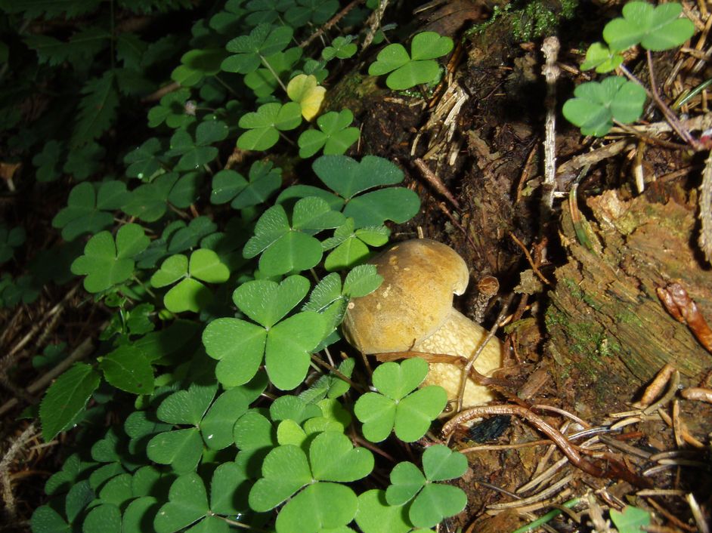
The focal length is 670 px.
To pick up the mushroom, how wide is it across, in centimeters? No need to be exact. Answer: roughly 4 cm
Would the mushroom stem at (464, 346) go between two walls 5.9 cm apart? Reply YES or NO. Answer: YES
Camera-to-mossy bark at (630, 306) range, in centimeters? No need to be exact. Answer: roughly 19 cm
